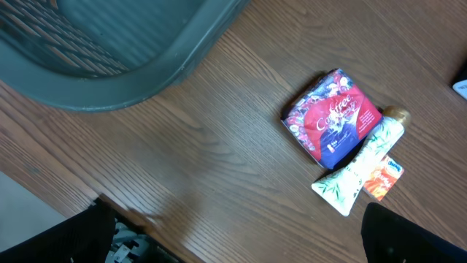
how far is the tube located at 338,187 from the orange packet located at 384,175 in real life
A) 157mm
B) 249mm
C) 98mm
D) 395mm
C
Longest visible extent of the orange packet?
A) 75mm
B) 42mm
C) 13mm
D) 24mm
A
